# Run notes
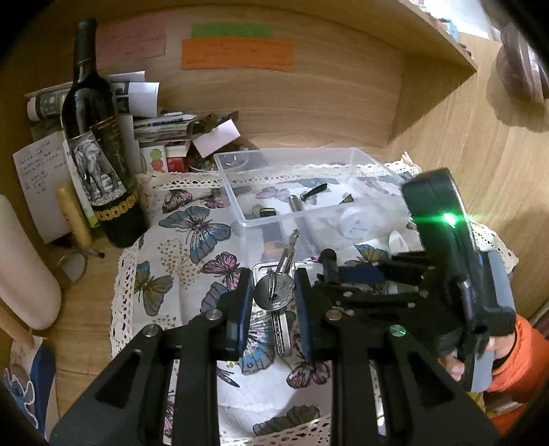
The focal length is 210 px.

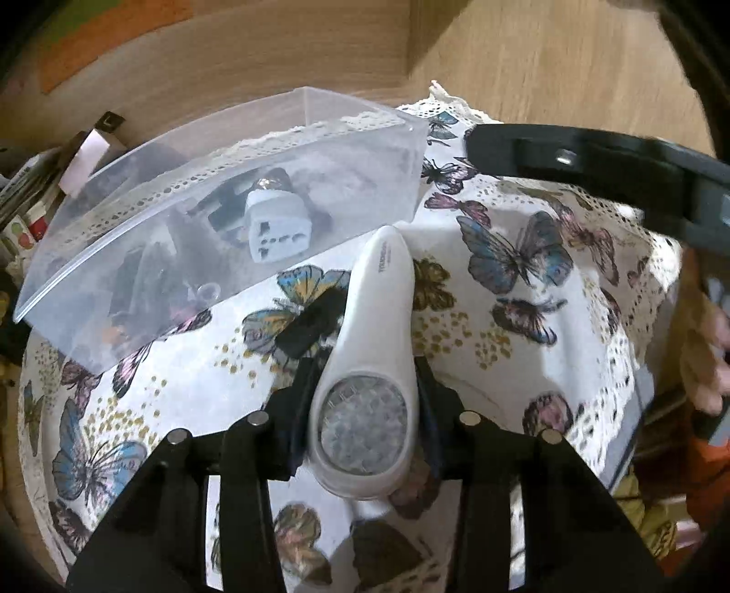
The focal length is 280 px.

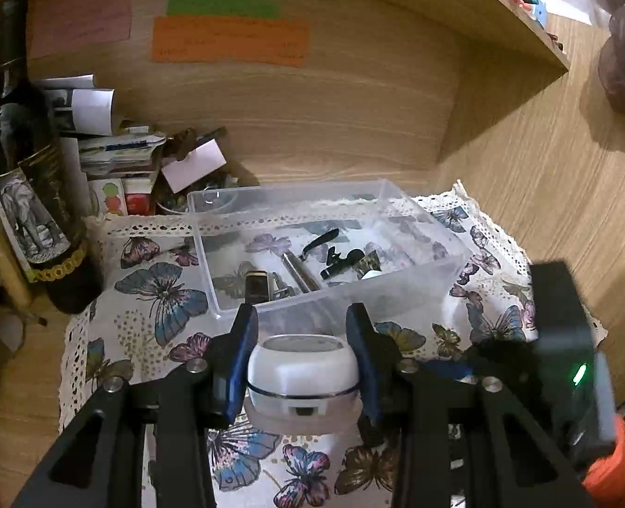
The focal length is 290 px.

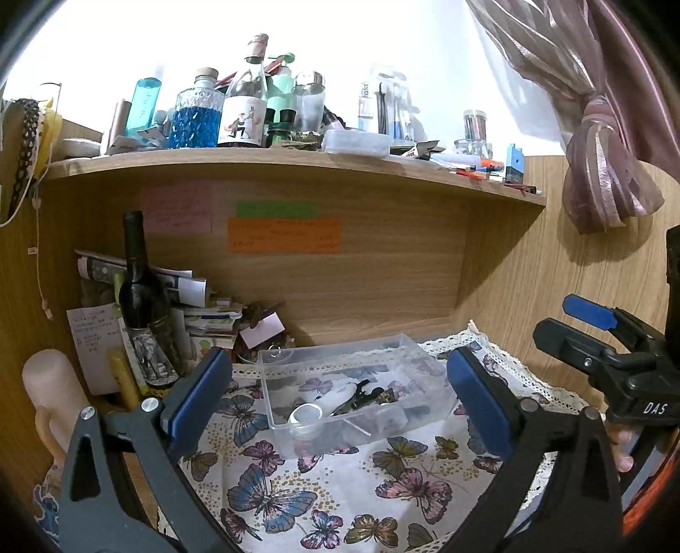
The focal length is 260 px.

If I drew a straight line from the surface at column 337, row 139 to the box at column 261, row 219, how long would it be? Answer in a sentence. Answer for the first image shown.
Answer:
The distance of the surface at column 337, row 139 from the box at column 261, row 219 is about 386 mm.
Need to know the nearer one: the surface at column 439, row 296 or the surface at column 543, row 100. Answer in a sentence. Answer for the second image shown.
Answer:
Of the surface at column 439, row 296 and the surface at column 543, row 100, the lower depth value goes to the surface at column 439, row 296.
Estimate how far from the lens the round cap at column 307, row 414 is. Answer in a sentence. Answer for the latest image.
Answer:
The photo places the round cap at column 307, row 414 at a depth of 290 mm.
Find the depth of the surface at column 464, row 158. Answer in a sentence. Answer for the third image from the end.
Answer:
Looking through the camera, the surface at column 464, row 158 is about 269 mm away.
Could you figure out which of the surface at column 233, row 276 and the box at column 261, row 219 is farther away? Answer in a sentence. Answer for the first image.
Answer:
In terms of distance to the camera, between the surface at column 233, row 276 and the box at column 261, row 219 the larger belongs to the surface at column 233, row 276.
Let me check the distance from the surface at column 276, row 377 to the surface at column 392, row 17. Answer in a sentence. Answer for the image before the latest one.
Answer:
Between the surface at column 276, row 377 and the surface at column 392, row 17, the distance is 476 mm.
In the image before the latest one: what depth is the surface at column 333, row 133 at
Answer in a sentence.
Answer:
The estimated depth of the surface at column 333, row 133 from the camera is 420 mm.
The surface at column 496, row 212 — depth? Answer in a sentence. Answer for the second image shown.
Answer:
In camera coordinates, the surface at column 496, row 212 has a depth of 210 mm.
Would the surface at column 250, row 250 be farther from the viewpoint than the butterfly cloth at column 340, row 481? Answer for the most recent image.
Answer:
Yep
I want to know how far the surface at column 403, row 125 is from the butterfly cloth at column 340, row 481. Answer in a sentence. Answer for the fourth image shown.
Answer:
A string stretched from the surface at column 403, row 125 to the butterfly cloth at column 340, row 481 would measure 573 mm.
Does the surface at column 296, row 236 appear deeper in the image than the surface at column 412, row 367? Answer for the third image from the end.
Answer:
Yep
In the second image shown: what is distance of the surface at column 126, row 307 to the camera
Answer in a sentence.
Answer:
The photo places the surface at column 126, row 307 at a depth of 104 mm.
